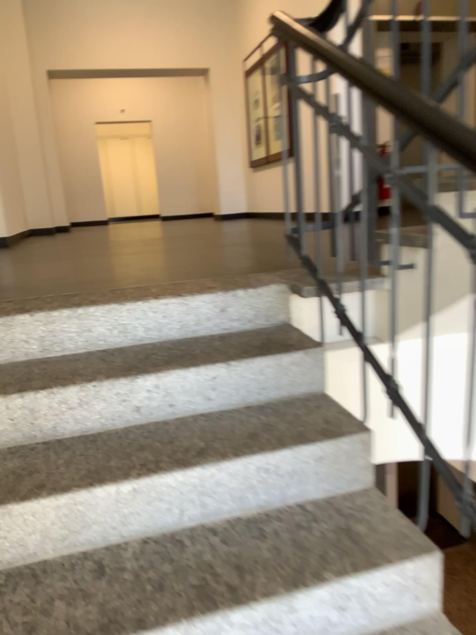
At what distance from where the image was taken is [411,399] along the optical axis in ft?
5.92

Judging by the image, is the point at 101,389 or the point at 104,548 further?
the point at 101,389

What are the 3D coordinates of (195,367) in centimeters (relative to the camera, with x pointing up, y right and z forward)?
(-17, -12, 157)

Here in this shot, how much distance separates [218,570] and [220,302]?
0.93m

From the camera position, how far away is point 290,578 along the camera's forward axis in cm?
112

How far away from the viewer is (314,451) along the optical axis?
1381 millimetres

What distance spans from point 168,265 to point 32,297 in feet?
2.59

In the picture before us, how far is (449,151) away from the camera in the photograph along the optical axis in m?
1.08

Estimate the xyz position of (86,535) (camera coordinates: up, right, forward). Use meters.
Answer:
(-0.54, -0.36, 1.27)

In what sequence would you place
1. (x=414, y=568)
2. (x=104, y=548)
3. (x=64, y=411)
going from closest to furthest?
(x=414, y=568), (x=104, y=548), (x=64, y=411)

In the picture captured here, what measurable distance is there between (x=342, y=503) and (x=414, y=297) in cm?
77

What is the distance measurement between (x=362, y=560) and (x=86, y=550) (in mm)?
651

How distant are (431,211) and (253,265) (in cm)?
131

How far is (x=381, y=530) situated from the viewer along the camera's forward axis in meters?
1.26

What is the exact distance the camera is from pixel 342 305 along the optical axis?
6.37 ft

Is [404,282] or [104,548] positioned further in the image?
[404,282]

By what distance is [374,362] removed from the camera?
145 centimetres

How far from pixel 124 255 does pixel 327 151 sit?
5.30 ft

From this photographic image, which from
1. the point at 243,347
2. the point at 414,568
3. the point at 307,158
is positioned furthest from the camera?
the point at 307,158

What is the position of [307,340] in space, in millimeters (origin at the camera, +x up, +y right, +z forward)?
(-100, 242, 1799)

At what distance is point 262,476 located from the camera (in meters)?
1.35

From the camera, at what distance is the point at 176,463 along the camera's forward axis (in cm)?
132

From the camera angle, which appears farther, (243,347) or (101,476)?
(243,347)
